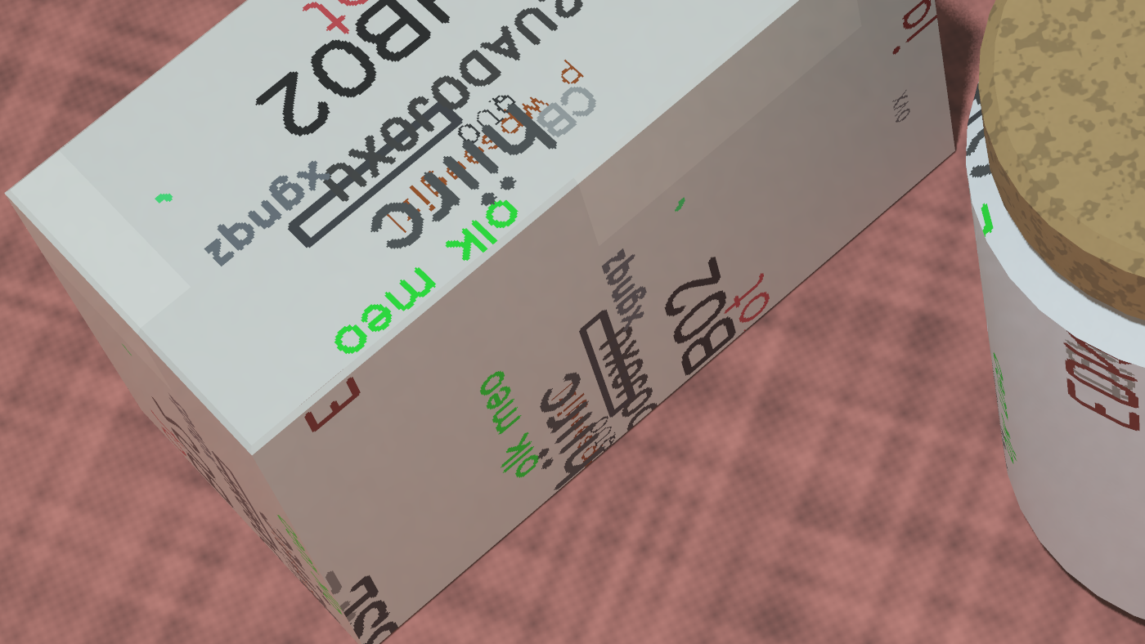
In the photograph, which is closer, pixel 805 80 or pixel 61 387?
pixel 805 80

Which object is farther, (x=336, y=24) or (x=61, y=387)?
(x=61, y=387)

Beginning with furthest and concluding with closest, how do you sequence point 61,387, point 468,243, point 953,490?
1. point 61,387
2. point 953,490
3. point 468,243

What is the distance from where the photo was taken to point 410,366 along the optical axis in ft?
1.495

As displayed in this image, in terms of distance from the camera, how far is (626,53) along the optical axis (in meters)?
0.462

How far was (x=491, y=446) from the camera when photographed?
486 mm

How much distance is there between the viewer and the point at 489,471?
0.491m

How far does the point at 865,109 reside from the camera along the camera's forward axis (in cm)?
49.8

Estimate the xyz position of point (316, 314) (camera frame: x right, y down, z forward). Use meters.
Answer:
(-0.036, -0.001, 0.451)

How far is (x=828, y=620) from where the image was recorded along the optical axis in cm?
49.2

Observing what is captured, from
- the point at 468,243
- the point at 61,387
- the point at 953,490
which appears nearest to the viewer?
the point at 468,243

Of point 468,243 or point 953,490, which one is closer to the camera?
point 468,243

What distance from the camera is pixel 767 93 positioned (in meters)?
0.474

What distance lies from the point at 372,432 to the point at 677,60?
0.068 meters

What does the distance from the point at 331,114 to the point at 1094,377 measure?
11.9cm

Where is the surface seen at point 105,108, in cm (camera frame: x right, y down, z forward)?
(-8.1, -3.7, 56.2)

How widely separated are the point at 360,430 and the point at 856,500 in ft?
0.284

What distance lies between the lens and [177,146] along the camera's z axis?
0.468 meters

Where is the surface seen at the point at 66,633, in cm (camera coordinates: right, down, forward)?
(-8.0, 4.9, 51.4)

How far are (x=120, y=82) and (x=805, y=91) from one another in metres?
0.140

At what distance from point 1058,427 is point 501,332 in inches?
3.21

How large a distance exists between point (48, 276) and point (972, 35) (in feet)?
0.524

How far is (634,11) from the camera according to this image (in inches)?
18.33
